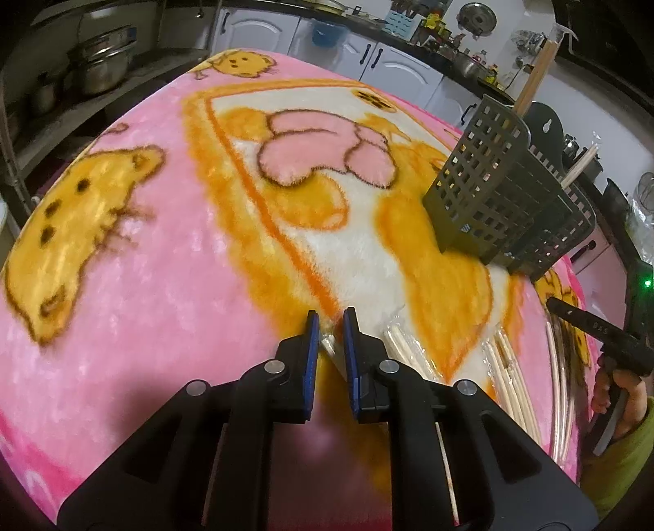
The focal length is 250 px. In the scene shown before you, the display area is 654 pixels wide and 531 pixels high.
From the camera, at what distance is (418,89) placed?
3.588 ft

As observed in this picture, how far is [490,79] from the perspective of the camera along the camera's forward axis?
1074 millimetres

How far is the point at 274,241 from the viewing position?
5.49 inches

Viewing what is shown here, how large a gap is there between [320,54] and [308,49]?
6.8 centimetres

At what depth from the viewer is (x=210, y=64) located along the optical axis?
29.2 cm

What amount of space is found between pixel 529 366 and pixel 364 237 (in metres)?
0.19

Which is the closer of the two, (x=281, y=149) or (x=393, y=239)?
(x=393, y=239)

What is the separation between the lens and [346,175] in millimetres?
202

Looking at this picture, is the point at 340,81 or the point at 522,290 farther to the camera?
the point at 340,81

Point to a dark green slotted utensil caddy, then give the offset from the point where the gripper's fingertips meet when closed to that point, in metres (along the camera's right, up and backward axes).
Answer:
(502, 204), offset (0.132, 0.076, -0.021)

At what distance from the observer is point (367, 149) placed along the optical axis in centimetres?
24.6

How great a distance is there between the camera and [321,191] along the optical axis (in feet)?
0.58

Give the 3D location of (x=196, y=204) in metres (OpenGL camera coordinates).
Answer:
(-0.078, 0.034, -0.135)

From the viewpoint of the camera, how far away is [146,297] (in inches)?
3.76

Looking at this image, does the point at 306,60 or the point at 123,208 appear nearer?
the point at 123,208

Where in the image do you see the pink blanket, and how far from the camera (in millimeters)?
(163,265), 107 millimeters

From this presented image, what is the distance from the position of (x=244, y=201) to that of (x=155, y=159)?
0.08 meters

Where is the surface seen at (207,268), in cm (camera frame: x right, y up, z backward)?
(-5.9, -0.4, -11.6)
